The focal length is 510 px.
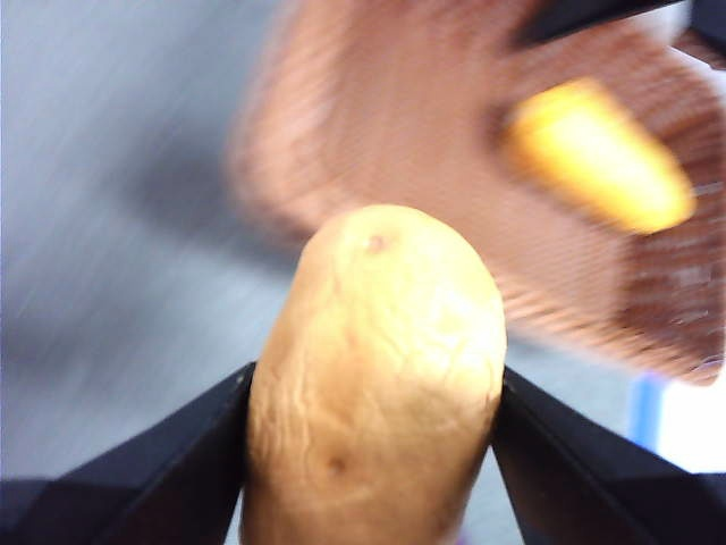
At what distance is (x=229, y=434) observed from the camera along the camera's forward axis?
0.350 feet

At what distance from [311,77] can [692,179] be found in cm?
27.9

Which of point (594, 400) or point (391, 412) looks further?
point (594, 400)

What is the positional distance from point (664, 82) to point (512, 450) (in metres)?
0.33

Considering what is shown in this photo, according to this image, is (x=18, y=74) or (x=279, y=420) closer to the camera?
(x=279, y=420)

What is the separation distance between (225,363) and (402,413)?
235 mm

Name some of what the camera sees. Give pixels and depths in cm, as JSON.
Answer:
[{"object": "basket", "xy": [477, 193], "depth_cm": 31.6}, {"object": "corn cob", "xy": [596, 153], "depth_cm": 31.5}, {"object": "potato", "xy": [374, 380], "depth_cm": 9.2}]

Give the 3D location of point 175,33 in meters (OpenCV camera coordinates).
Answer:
(-0.138, -0.169, 0.364)

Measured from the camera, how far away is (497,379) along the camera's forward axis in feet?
0.34

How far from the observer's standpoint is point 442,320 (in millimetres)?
96

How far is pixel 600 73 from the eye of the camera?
0.35 m

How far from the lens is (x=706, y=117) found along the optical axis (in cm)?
35.7

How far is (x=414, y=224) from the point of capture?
10.7 cm

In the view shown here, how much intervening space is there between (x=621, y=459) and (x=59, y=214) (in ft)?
1.04

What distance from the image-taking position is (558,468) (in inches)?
3.56

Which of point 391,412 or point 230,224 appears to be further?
point 230,224

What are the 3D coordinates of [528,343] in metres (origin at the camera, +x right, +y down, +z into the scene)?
(0.111, 0.050, 0.368)

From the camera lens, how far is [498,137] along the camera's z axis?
328mm
